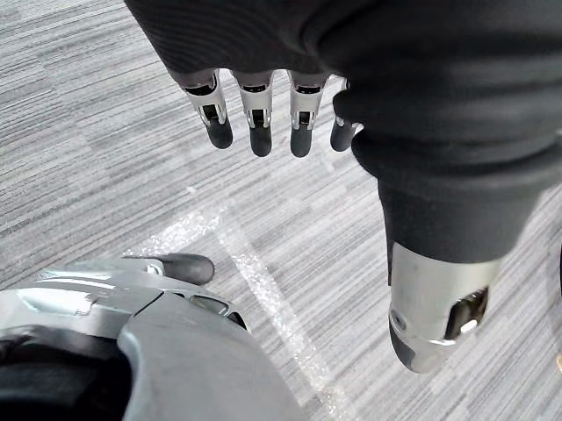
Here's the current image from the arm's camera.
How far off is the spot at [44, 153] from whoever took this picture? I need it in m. 0.478
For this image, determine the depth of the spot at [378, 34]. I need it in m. 0.049
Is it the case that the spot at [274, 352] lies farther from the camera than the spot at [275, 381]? yes
